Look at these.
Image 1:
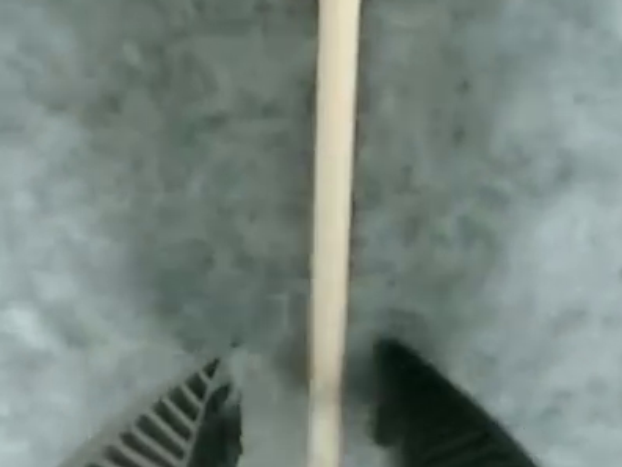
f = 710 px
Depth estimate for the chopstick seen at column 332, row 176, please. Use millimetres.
108 millimetres.
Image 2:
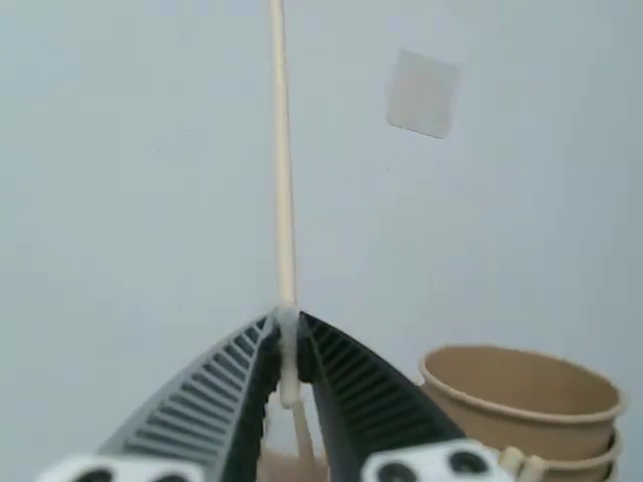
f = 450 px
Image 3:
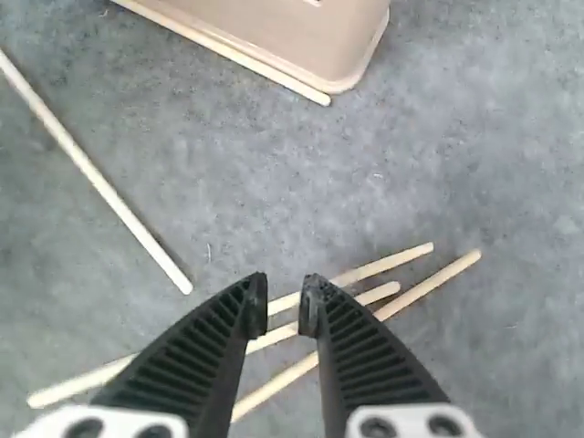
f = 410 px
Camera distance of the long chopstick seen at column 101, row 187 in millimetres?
197 millimetres.
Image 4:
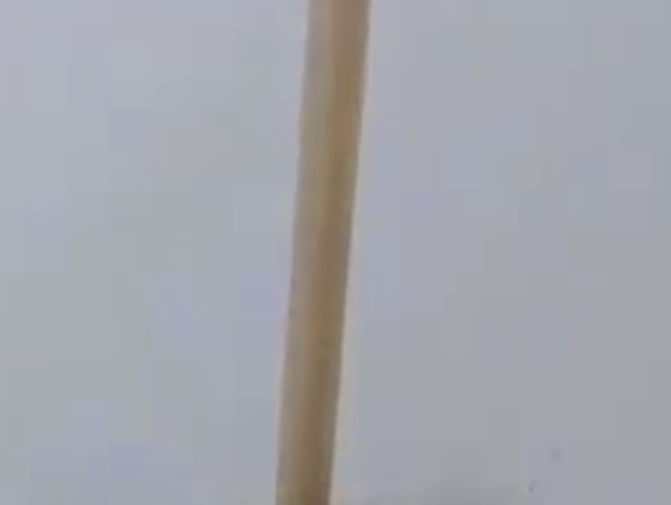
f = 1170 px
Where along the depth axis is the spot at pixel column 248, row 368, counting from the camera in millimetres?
361 millimetres.
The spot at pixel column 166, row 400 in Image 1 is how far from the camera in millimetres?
107 millimetres.
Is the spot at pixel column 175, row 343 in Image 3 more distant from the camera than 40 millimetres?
Yes.
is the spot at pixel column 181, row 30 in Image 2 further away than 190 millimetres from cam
Yes.
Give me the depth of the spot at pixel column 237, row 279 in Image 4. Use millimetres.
360 millimetres.
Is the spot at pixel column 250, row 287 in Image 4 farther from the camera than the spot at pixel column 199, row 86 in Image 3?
Yes.
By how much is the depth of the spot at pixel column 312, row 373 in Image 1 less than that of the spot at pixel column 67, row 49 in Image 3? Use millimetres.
91 millimetres.
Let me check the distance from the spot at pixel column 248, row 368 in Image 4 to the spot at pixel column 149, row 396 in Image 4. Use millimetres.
38 millimetres.
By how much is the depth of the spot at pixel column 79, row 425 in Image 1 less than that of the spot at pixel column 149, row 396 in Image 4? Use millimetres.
250 millimetres.
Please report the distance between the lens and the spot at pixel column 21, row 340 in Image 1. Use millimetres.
120 millimetres.
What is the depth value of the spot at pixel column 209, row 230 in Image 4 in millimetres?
363 millimetres.
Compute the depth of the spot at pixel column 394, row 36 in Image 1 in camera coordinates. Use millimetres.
104 millimetres.
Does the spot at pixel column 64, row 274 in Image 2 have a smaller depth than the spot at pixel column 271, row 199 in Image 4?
Yes.
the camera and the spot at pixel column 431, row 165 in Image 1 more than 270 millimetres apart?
No.
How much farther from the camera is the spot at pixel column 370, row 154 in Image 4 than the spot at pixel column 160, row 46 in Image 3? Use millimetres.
122 millimetres.
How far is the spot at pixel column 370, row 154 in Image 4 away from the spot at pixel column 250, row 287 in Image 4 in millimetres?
56 millimetres.
